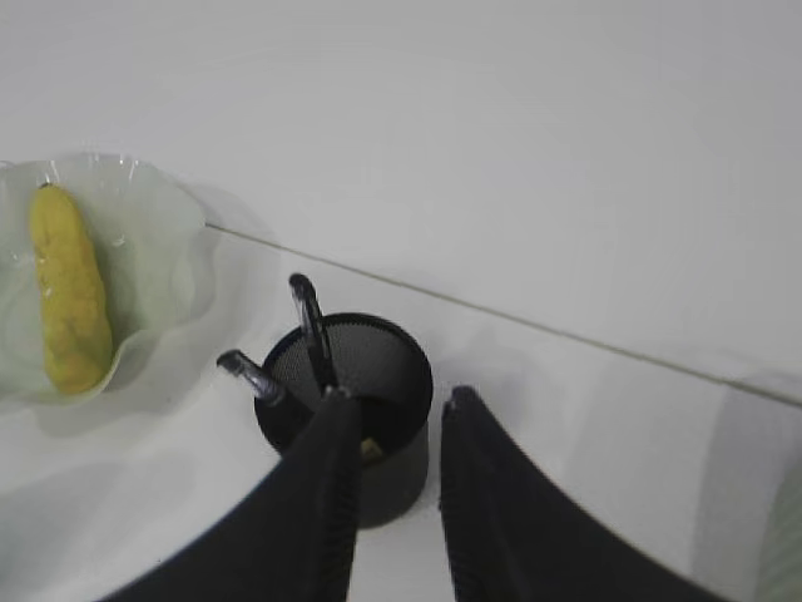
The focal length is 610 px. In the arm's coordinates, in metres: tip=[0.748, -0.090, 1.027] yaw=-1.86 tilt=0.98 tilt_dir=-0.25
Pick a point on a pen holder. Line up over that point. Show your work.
Pen holder: pixel (389, 363)
Spot straight below the gripper: (420, 564)
Gap right in the image ≈ -0.012 m
Gap up in the image ≈ 0.093 m
Image right, in the arm's axes = (cos(yaw), sin(yaw)) = (cos(-1.86), sin(-1.86)) = (-0.285, -0.958)
Image up, in the arm's axes = (-sin(yaw), cos(yaw)) = (0.958, -0.285)
Move = gap right × image right + gap up × image up = -0.012 × (-0.285, -0.958) + 0.093 × (0.958, -0.285) = (0.093, -0.015) m
Target = tip + move = (0.748, -0.090) + (0.093, -0.015) = (0.841, -0.105) m
Distance to move = √(0.093² + (-0.015)²) = 0.094 m
Lined up to begin with (within 0.02 m)? 0.094 ≥ 0.02, so no
